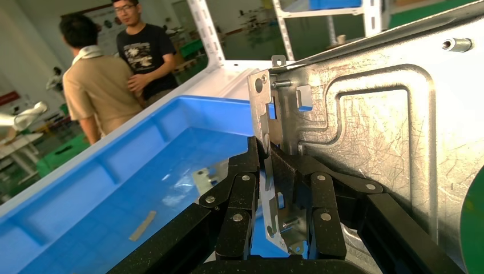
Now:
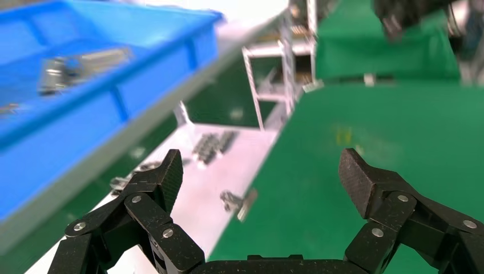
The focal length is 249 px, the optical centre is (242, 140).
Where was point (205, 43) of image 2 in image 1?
hidden
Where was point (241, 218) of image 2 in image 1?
out of view
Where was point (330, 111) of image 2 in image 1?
hidden
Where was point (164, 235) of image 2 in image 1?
on the gripper
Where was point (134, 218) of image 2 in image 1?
on the gripper
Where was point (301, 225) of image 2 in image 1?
out of view
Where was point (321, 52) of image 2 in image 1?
hidden
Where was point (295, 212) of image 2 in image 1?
out of view
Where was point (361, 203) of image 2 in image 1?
on the gripper
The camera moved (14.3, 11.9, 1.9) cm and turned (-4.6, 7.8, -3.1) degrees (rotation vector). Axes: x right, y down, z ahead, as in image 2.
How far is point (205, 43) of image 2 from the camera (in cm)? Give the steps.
In image 1: hidden, so can't triangulate
Depth by eye ≈ 33.6 cm
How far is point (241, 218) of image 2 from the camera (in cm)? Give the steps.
In image 1: out of view, so can't triangulate
Depth by eye ≈ 46.4 cm
